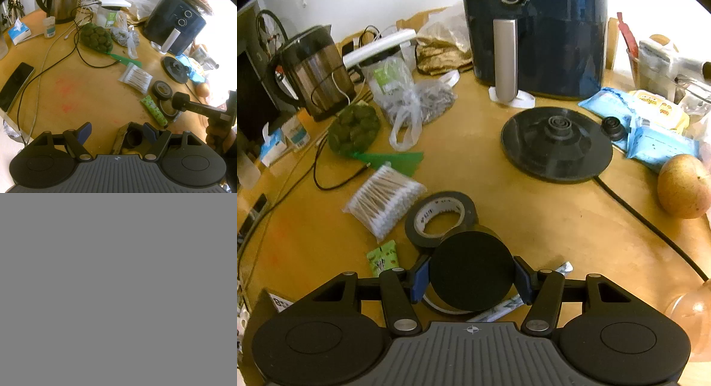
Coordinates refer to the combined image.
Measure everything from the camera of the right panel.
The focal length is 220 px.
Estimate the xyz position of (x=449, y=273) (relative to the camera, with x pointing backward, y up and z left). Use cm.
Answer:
(-12.0, -4.5, 1.4)

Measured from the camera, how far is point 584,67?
0.295 meters

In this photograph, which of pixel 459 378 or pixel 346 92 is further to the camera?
pixel 346 92

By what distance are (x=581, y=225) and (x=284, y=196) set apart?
1.639 ft

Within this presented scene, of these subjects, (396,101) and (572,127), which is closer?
(572,127)

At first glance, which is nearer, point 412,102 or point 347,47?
point 412,102

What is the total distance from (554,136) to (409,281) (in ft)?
0.780

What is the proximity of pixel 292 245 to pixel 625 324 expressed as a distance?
1.269 ft

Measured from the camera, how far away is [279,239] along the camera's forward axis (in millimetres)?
268

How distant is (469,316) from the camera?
0.167 metres

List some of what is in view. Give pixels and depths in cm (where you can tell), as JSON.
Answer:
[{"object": "slim foil sachet", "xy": [519, 300]}, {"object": "black tape roll", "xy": [440, 217], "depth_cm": 23.9}, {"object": "dark air fryer", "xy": [537, 44], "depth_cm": 28.3}, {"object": "apple", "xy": [684, 186]}, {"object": "black round lid-like disc", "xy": [471, 270], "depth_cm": 12.3}, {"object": "kettle", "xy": [318, 75], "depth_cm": 42.1}]

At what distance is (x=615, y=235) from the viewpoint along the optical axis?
0.198 m

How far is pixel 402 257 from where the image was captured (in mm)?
220

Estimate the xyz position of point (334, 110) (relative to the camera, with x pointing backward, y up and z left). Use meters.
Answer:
(-0.496, 0.229, 0.375)

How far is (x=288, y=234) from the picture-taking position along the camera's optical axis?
0.889ft

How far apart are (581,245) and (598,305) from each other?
153 mm

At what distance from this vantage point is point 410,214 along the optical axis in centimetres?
22.6

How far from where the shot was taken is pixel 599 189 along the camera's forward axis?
23.4 centimetres
